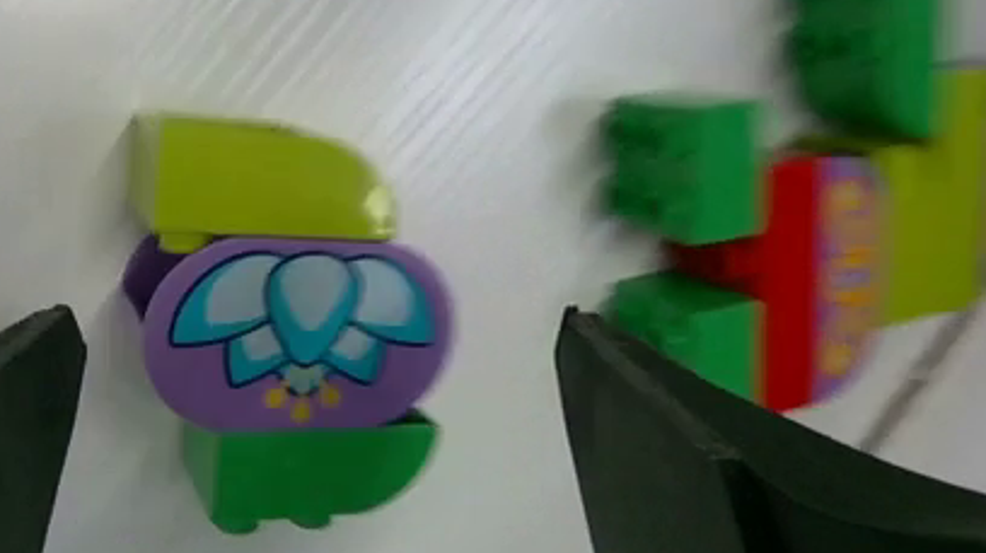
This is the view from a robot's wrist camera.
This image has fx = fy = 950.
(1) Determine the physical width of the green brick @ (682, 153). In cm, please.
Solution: About 3 centimetres
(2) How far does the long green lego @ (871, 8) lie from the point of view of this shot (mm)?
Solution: About 226 millimetres
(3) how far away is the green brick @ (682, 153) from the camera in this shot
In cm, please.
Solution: About 21 centimetres
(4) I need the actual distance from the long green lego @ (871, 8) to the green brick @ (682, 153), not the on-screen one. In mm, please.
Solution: About 64 millimetres
